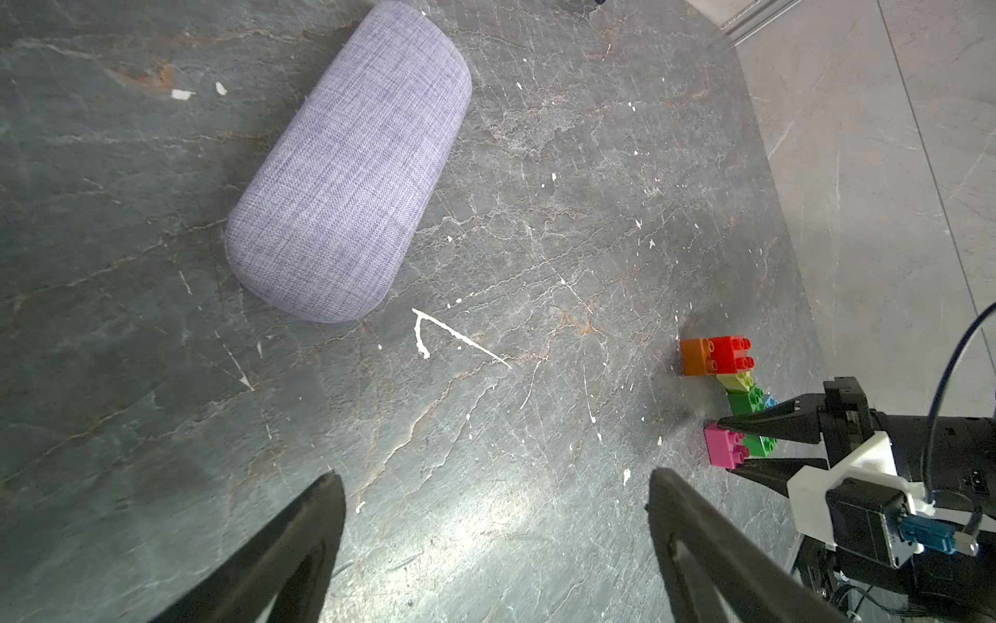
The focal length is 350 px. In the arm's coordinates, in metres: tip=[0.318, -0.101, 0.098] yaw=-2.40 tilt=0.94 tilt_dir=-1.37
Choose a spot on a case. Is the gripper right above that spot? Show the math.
Case: at (350, 167)
Where the gripper would land: (393, 460)
Gap right in the picture ≈ -0.040 m
Gap up in the picture ≈ 0.106 m
Picture right, in the arm's axes = (cos(yaw), sin(yaw)) = (cos(-2.40), sin(-2.40)) = (-0.737, -0.675)
Picture up, in the arm's axes = (-sin(yaw), cos(yaw)) = (0.675, -0.737)
Move = gap right × picture right + gap up × picture up = -0.040 × (-0.737, -0.675) + 0.106 × (0.675, -0.737) = (0.101, -0.051) m
Target = tip + move = (0.318, -0.101) + (0.101, -0.051) = (0.419, -0.152) m
Distance to move = √(0.101² + (-0.051)²) = 0.113 m
Lined up (within 0.02 m)? 0.113 ≥ 0.02, so no
